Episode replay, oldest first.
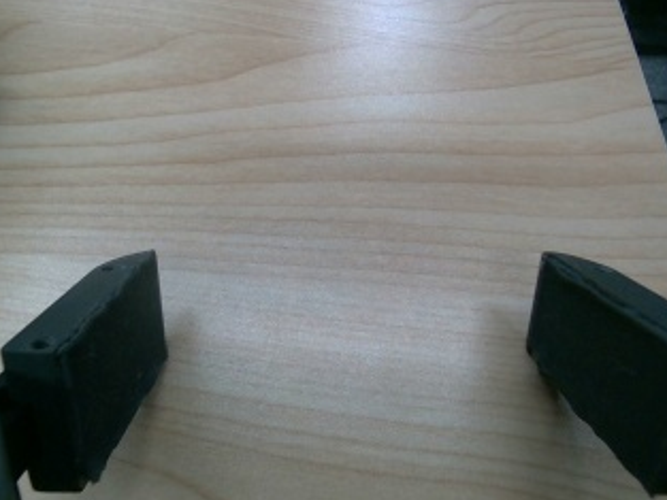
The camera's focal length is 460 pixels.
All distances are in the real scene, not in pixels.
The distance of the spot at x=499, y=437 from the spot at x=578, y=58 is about 4.8 inches.
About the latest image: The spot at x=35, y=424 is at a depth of 2.3 inches.
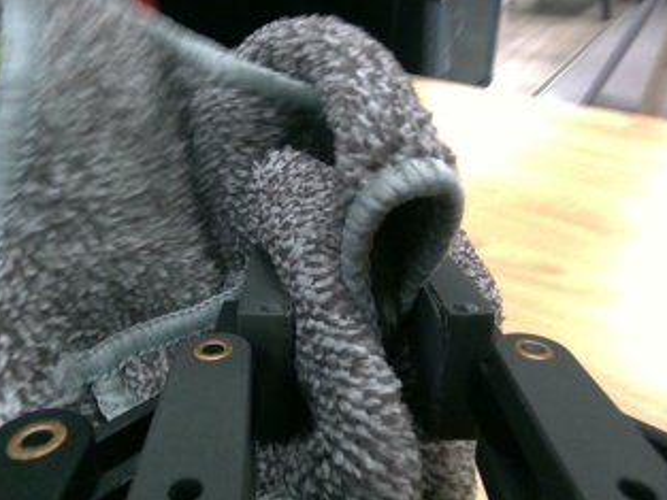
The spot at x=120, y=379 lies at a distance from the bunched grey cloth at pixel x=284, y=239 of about 1.7 inches.
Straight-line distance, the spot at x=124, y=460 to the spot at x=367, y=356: 1.5 inches.
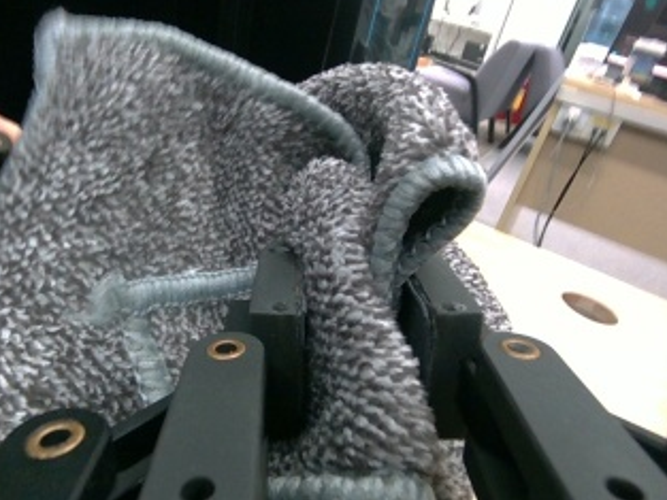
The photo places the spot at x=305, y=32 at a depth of 51.9 inches.
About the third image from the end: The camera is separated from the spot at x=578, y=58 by 6.0 inches.
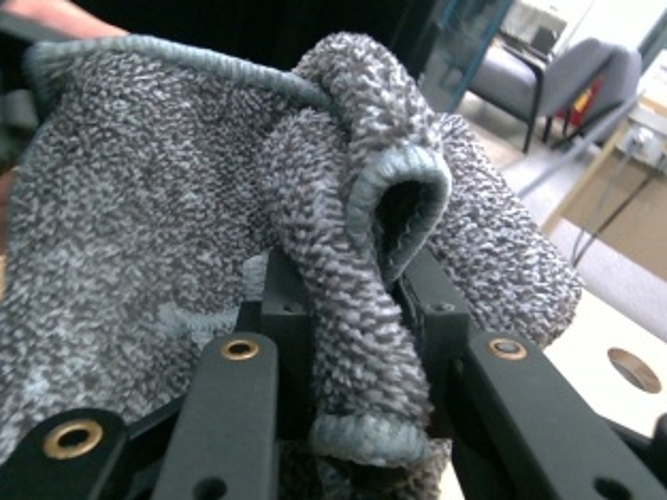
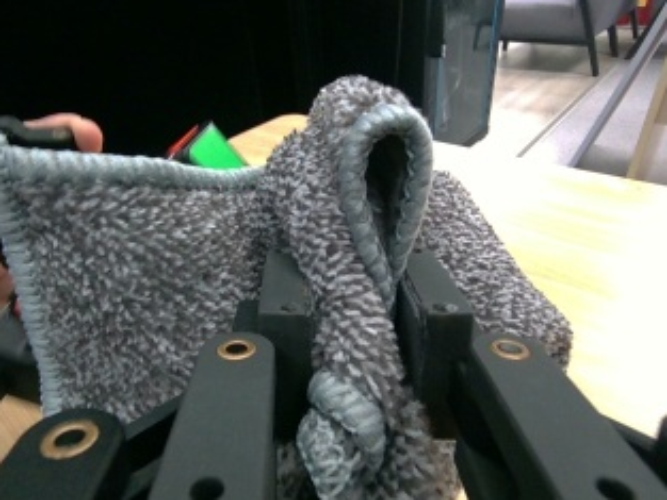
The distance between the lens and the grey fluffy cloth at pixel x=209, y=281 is 4.1 inches.
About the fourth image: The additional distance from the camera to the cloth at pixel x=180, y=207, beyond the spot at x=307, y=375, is 0.8 inches.
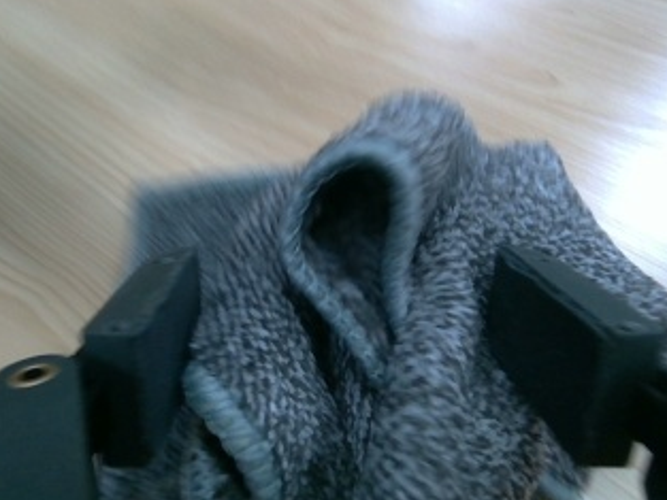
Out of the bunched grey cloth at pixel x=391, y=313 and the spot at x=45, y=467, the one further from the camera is the bunched grey cloth at pixel x=391, y=313.
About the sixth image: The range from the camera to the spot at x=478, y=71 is 8.3 inches.
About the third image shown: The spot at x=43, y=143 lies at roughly 3.5 inches from the camera.
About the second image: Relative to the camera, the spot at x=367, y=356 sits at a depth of 2.9 inches.
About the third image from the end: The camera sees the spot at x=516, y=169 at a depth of 103.1 inches.
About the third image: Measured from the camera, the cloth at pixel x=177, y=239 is 4.0 inches away.
